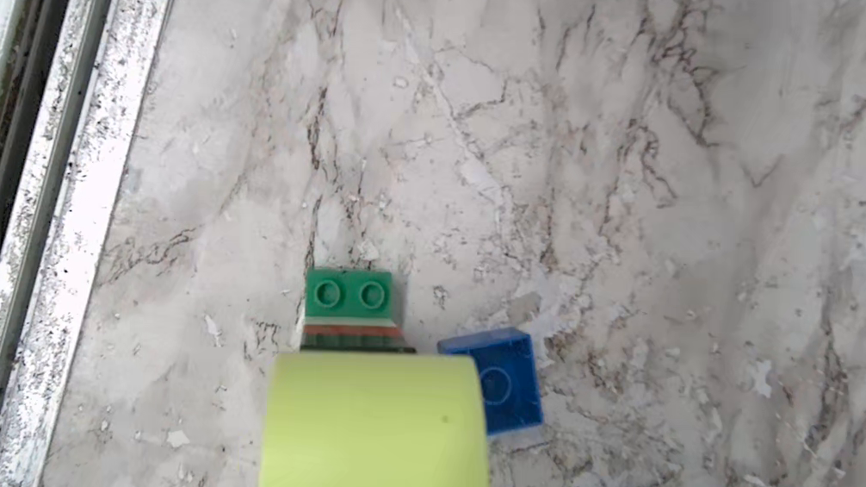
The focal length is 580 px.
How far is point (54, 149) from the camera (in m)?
0.243
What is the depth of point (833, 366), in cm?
24.6
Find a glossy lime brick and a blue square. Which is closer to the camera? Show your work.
Glossy lime brick: pixel (375, 424), depth ≈ 8.1 cm
Blue square: pixel (501, 348), depth ≈ 21.5 cm
Comparison: 8.1 < 21.5
Closer: glossy lime brick
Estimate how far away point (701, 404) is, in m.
0.242
